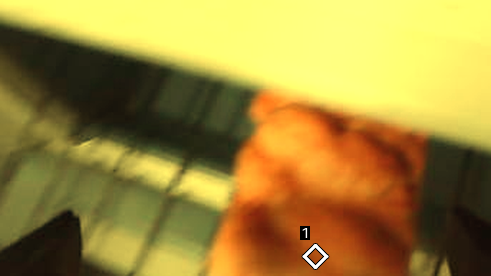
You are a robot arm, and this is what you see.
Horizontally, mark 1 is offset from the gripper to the right.
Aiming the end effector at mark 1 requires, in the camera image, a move down.
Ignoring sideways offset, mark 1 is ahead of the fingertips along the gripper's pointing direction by 3.1 cm.
